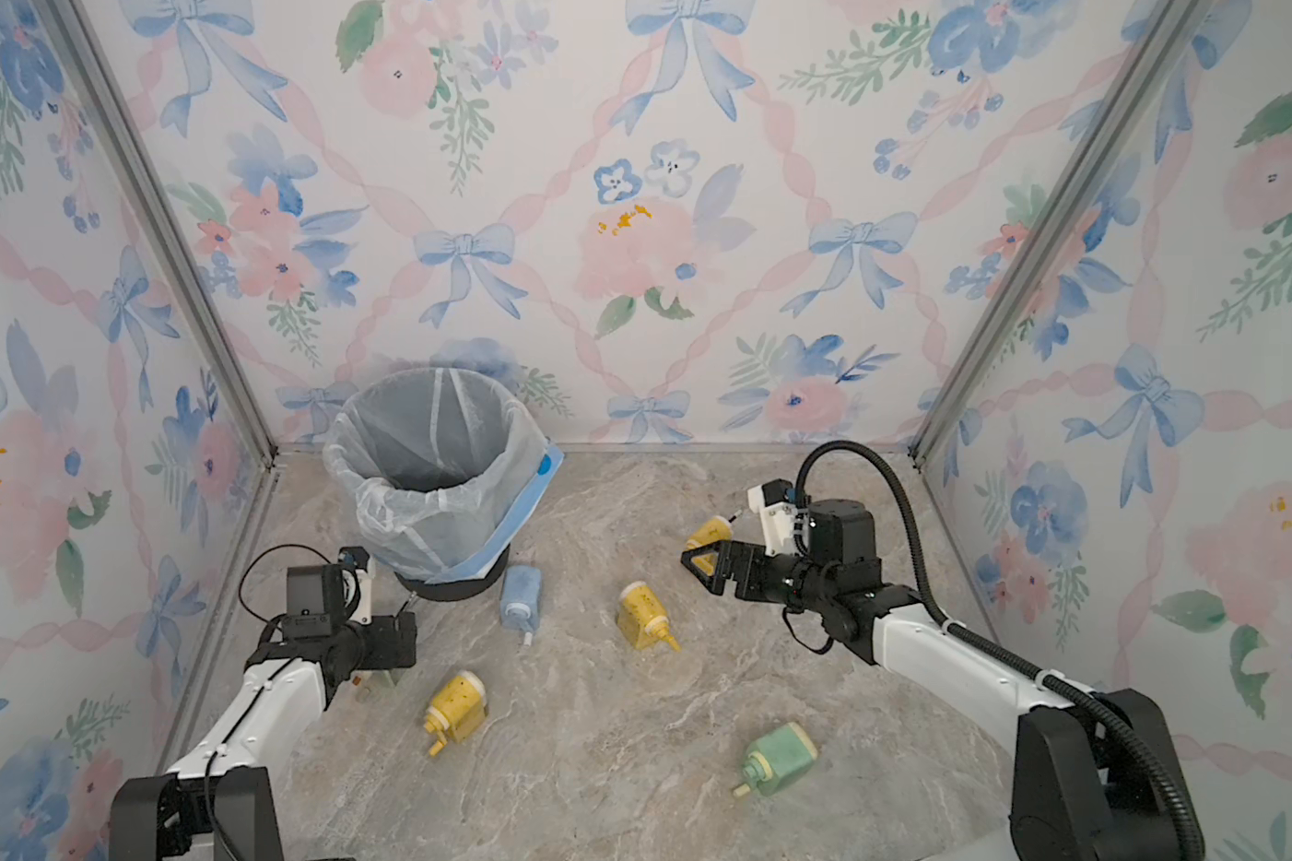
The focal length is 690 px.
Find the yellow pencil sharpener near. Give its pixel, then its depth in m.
(457, 712), 0.848 m
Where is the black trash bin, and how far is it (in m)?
(439, 593), 1.034 m
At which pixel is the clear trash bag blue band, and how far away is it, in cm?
(450, 465), 103.1 cm
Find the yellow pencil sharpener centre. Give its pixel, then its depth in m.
(641, 617), 0.932 m
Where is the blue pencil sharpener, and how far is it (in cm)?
(522, 586), 95.9 cm
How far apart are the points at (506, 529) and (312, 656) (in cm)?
31.8
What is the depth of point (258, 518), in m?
1.158
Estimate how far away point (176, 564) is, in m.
0.989
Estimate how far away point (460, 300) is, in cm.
104.4
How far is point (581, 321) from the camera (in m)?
1.074
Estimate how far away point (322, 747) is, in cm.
89.6
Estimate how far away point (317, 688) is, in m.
0.621
